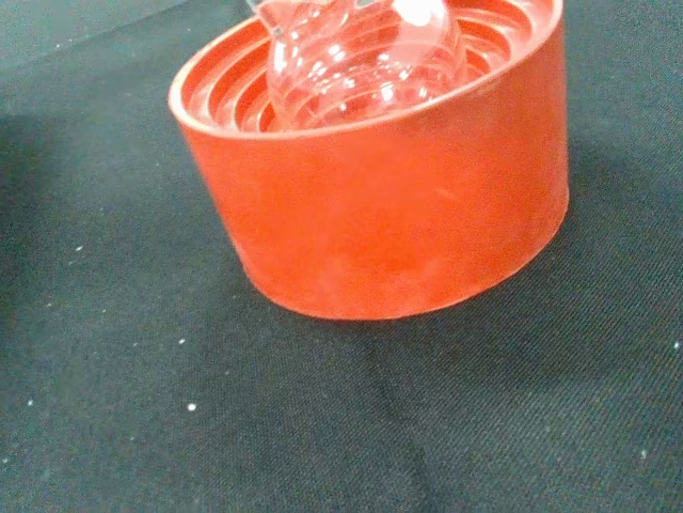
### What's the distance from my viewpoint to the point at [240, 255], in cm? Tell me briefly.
17.2 centimetres from the camera.

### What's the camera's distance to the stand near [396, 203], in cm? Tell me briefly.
Roughly 13.3 centimetres.

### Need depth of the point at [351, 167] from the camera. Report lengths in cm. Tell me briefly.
Somewhere near 12.7 centimetres.

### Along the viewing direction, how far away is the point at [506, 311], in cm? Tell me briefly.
Approximately 14.4 centimetres.

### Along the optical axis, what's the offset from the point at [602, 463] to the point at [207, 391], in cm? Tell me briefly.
By about 3.5 centimetres.

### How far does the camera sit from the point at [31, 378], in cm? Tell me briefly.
16.5 centimetres from the camera.

